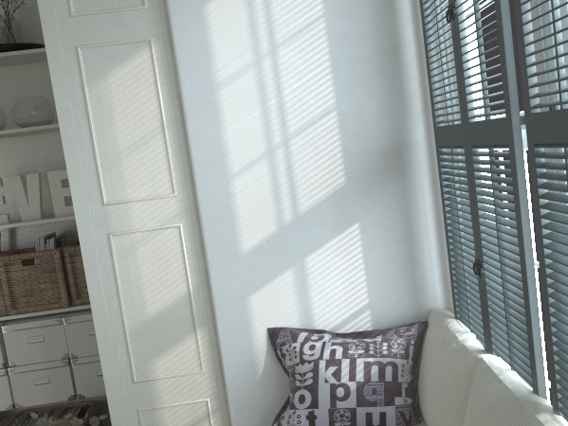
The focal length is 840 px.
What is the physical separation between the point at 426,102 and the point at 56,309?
2026mm

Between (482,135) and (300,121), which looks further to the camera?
(300,121)

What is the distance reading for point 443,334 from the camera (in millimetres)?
2557

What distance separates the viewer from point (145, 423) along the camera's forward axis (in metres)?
2.89

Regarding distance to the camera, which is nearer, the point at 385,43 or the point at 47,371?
the point at 385,43

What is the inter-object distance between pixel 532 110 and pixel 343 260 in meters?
1.29

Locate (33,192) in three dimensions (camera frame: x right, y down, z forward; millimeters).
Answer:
(-1124, -88, 3927)

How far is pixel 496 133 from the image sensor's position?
1.89m

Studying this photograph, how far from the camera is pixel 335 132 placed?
2.79 metres

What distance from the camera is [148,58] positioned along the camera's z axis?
2802 millimetres

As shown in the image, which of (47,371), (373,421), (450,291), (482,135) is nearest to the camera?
(482,135)

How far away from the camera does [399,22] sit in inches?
109

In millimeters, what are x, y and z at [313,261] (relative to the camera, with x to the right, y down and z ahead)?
(99, 164, 2821)

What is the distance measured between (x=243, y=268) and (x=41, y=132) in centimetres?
165

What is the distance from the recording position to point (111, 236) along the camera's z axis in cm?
284

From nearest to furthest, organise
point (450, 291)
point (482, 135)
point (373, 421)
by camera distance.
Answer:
point (482, 135)
point (373, 421)
point (450, 291)

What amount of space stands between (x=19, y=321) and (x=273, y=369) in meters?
1.54

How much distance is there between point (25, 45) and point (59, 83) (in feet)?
3.78

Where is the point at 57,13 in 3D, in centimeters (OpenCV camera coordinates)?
(-71, -63, 279)

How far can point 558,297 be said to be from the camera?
160 centimetres

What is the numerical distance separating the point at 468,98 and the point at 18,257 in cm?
243

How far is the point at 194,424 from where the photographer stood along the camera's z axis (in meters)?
2.89

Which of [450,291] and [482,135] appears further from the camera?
[450,291]
